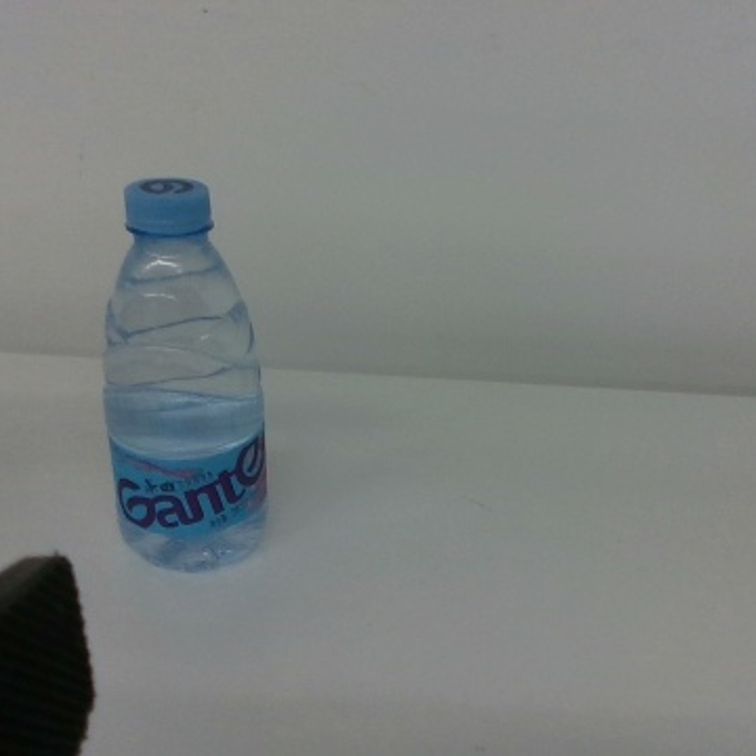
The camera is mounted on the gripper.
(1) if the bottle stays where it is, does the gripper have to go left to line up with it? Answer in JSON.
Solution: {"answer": true}
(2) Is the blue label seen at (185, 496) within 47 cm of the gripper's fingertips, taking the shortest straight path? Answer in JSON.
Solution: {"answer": true}
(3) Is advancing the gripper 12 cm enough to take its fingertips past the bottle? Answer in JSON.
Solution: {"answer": false}
